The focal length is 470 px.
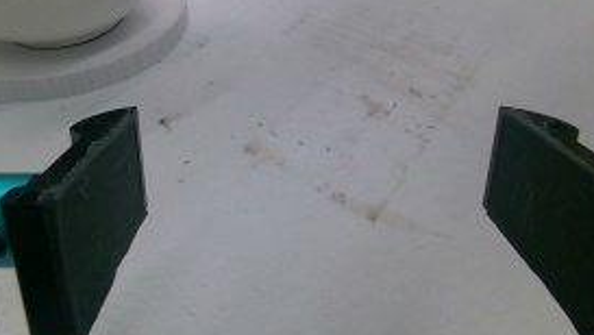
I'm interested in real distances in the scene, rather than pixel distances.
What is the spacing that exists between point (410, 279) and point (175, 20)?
219mm

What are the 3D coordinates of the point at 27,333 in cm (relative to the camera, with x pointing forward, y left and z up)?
(16.9, 9.7, -6.0)

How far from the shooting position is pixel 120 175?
0.304 feet

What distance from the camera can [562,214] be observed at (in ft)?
0.28

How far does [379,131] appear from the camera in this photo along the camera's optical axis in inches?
10.26

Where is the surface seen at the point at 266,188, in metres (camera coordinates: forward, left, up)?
(0.226, 0.015, -0.010)

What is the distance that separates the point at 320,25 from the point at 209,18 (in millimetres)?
81

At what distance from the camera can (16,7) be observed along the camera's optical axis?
224 mm

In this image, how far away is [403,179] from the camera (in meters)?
0.24

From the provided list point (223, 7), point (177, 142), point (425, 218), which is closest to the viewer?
point (425, 218)

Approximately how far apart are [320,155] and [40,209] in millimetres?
184

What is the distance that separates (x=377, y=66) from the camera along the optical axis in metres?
0.30

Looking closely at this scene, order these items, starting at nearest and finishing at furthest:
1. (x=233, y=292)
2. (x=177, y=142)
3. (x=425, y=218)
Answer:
(x=233, y=292) < (x=425, y=218) < (x=177, y=142)

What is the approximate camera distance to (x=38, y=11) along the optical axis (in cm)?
22.8

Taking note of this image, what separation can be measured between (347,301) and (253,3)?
247 millimetres

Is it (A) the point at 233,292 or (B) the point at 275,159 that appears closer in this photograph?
(A) the point at 233,292

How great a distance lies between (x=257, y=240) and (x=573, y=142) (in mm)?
140

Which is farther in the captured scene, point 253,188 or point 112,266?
point 253,188

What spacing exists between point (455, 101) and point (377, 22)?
9.5cm

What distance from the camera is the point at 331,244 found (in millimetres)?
207

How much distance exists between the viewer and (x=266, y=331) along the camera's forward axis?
178 millimetres

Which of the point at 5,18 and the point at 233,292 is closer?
the point at 233,292

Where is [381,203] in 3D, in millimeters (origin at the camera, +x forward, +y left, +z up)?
(225, -39, -16)
